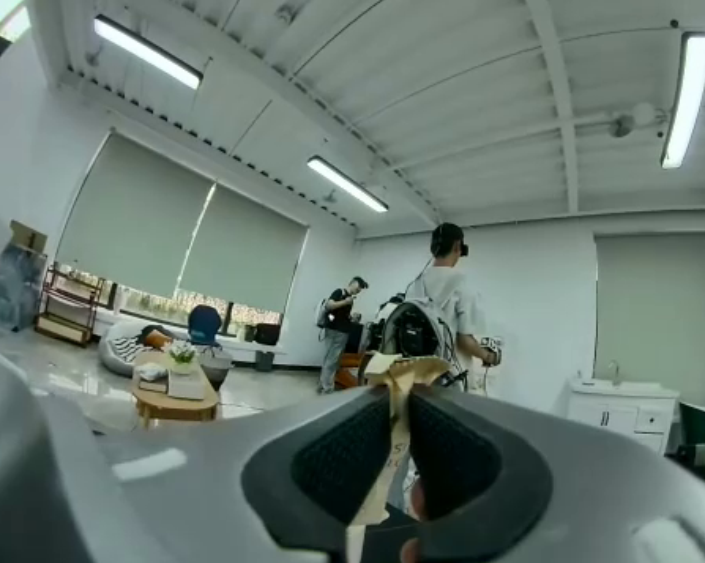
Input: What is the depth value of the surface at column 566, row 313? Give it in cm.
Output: ~197.9 cm
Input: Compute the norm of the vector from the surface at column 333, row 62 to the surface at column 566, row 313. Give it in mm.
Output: ~3341 mm
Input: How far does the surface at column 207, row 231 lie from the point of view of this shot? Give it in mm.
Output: ~3345 mm
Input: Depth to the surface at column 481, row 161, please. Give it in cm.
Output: ~204.4 cm
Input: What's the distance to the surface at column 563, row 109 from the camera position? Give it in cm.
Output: ~98.9 cm
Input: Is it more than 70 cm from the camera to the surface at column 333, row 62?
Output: yes
